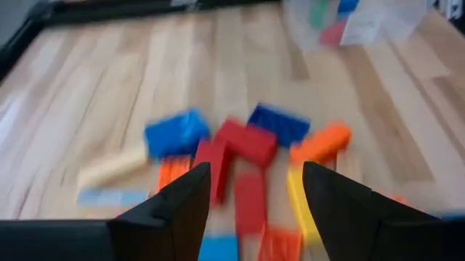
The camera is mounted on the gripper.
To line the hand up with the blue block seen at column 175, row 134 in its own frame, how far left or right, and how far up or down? It's 7.4 centimeters left and 3.2 centimeters down.
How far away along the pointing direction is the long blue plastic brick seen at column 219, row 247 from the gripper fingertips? 5.7 centimeters more.
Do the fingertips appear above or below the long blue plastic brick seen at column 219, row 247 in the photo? In the photo, the fingertips are above the long blue plastic brick seen at column 219, row 247.
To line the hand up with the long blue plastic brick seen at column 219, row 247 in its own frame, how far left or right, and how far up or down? Move 2.4 centimeters left and 10.5 centimeters down.
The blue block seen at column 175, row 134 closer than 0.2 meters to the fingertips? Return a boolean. True
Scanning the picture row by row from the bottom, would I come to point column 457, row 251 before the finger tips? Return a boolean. True.
